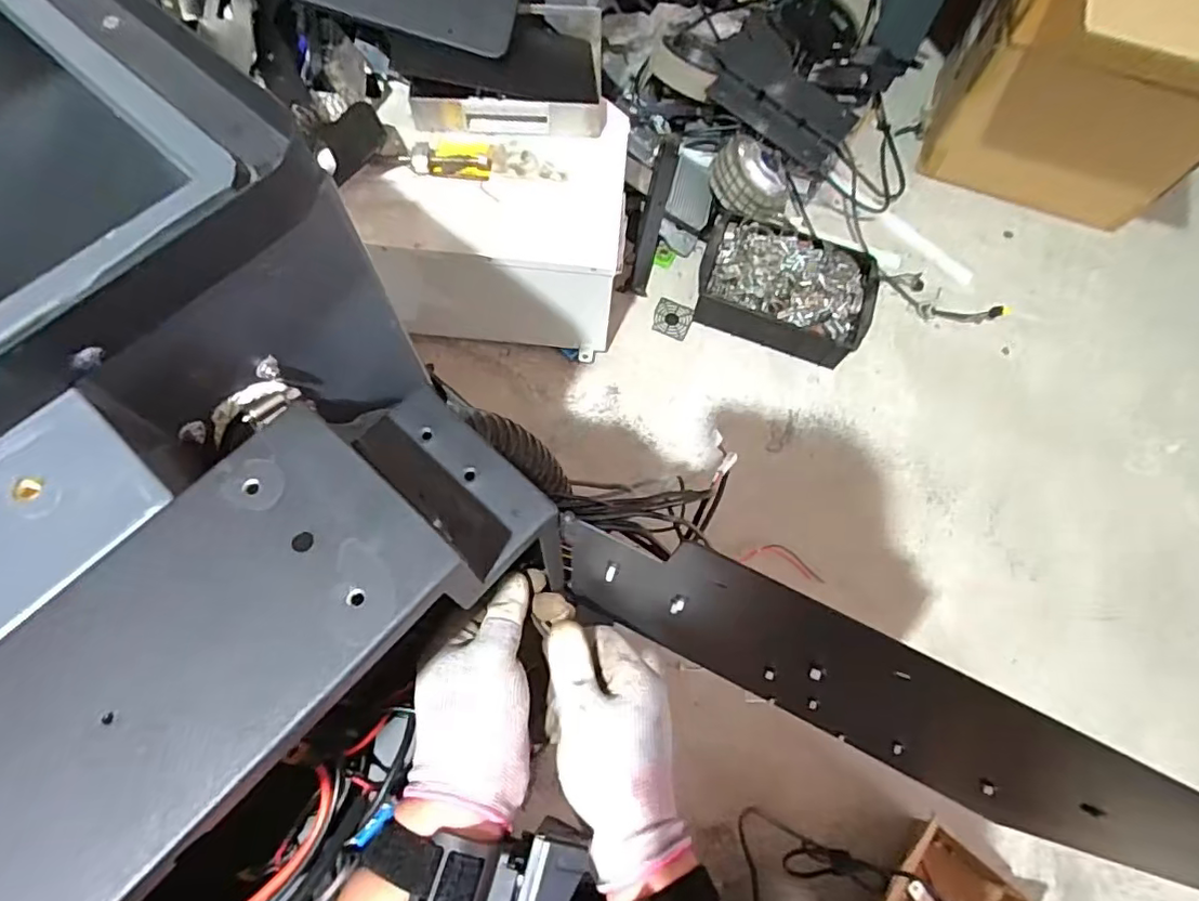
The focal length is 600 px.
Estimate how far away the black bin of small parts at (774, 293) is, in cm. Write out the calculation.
Edge pixels: (700, 261), (873, 319)
Physical size ~ 26.7 cm
Apparent size = sqrt((873 - 700)**2 + (319 - 261)**2) = 182 px
Distance from the camera = focal length * physical size / apparent size = 600 * 26.7 / 182 = 88.0 cm
